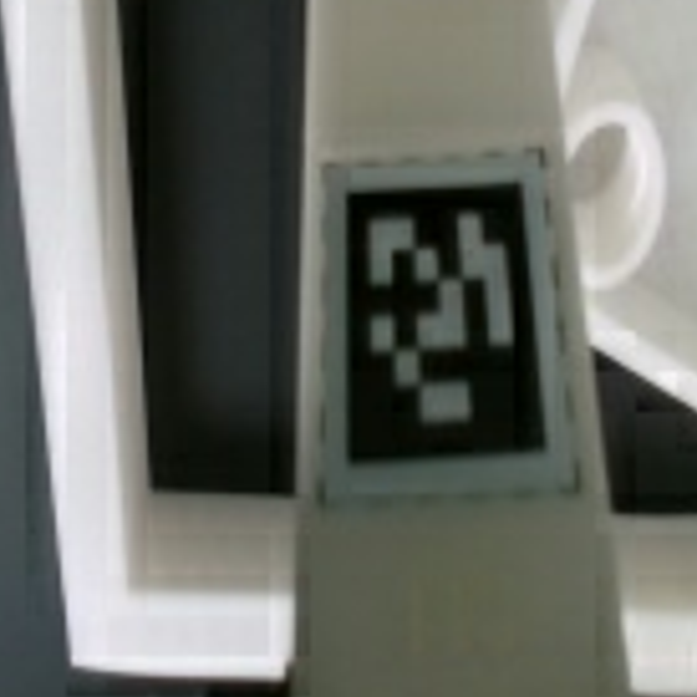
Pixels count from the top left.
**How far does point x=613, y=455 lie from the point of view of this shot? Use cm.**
28.4 cm

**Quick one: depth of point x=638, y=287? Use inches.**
10.1 in

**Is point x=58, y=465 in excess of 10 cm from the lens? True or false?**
True

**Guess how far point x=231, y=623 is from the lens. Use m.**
0.268 m

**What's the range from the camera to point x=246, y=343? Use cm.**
27.4 cm

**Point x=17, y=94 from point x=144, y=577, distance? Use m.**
0.098 m

